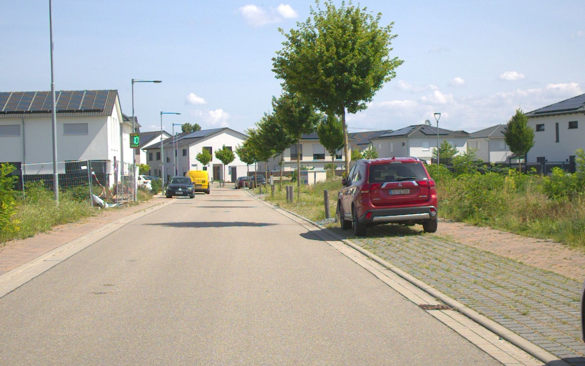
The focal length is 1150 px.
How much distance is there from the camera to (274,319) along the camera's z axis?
11682mm

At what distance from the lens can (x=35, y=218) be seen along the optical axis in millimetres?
25628

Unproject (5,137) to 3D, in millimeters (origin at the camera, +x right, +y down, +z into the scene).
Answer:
(-19314, -3060, 77281)

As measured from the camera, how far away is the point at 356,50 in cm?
3002

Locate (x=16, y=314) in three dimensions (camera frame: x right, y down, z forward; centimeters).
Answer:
(-290, 137, 1207)

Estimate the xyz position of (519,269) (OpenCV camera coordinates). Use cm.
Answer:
(325, 123, 1656)

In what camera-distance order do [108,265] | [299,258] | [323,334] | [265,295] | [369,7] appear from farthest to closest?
[369,7] → [299,258] → [108,265] → [265,295] → [323,334]

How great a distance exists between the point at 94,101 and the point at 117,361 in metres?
71.5

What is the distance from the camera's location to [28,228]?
24.4m

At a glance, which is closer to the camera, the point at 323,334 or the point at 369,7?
the point at 323,334

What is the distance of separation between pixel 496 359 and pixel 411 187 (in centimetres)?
1498

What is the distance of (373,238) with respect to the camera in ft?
79.2

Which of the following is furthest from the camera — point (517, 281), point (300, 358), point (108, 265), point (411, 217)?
point (411, 217)

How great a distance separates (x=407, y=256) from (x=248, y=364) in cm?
1046

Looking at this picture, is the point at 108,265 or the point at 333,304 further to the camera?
the point at 108,265

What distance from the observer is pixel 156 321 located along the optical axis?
11.5 meters

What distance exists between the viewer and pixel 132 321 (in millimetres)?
11523

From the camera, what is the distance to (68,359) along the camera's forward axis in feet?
30.3

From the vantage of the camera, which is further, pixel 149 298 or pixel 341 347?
pixel 149 298

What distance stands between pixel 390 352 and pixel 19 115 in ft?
230

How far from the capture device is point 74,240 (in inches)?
945

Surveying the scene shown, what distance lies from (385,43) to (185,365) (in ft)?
74.8

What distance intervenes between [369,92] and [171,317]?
19.4 m
